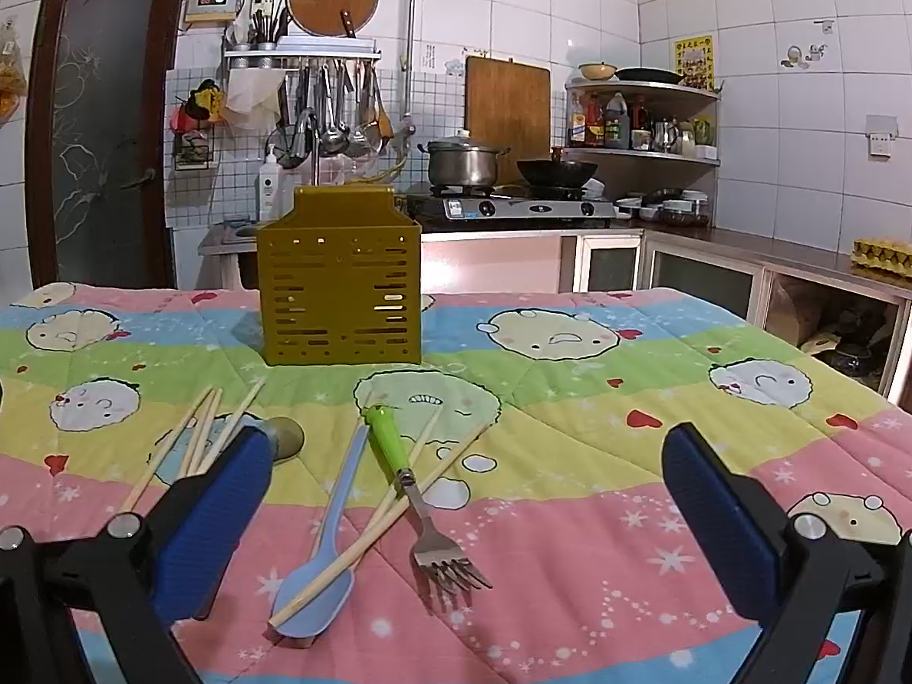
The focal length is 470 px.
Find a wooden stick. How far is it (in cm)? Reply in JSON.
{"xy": [162, 447], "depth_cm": 25.6}
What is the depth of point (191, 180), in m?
1.514
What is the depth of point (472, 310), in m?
0.577
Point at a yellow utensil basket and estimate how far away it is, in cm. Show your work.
Location: (340, 260)
Opposite edges: (258, 275), (420, 273)
Span in the image = sqrt((420 - 258)**2 + (275 - 273)**2) = 162 px
Real span ~ 15.1 cm
Depth = focal length * real span / span in the image = 470 * 15.1 / 162 = 43.8 cm
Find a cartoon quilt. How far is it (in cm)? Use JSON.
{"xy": [605, 641], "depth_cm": 14.7}
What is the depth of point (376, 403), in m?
0.350
